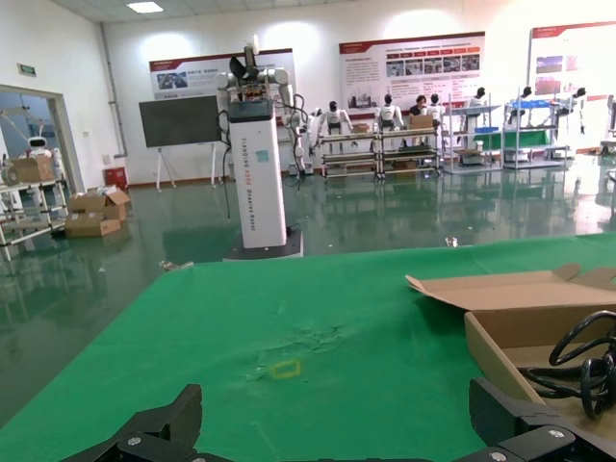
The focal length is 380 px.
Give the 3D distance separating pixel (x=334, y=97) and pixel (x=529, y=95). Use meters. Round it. About 3.2 m
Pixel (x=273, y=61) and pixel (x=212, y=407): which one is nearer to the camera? Pixel (x=212, y=407)
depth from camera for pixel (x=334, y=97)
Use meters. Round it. About 6.6 m
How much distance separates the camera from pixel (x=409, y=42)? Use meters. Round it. About 6.3 m
